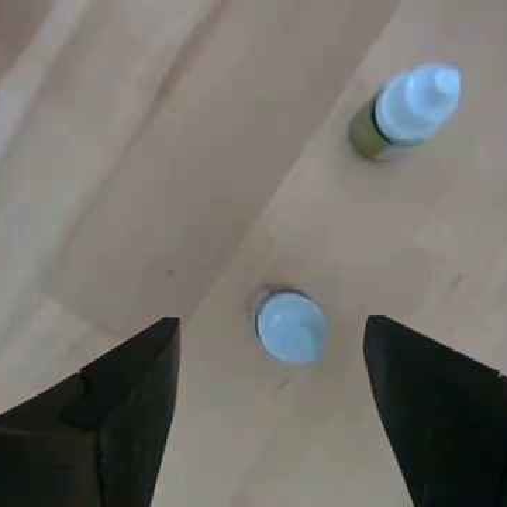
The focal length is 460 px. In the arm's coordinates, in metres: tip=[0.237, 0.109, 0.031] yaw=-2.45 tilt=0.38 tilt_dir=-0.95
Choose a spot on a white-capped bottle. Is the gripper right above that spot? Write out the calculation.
White-capped bottle: pixel (289, 326)
Going straight down, the gripper lands at: (273, 331)
Error right in the image ≈ 0.005 m
Error up in the image ≈ 0.001 m
Image right, in the arm's axes = (cos(yaw), sin(yaw)) = (cos(-2.45), sin(-2.45)) = (-0.770, -0.638)
Image up, in the arm's axes = (-sin(yaw), cos(yaw)) = (0.638, -0.770)
Move = error right * image right + error up * image up = 0.005 * (-0.770, -0.638) + 0.001 * (0.638, -0.770) = (-0.003, -0.004) m
Goal = tip + move = (0.237, 0.109) + (-0.003, -0.004) = (0.234, 0.105) m
Length of the move = sqrt((-0.003)^2 + (-0.004)^2) = 0.005 m
Lined up (within 0.02 m)? 0.005 < 0.02, so yes
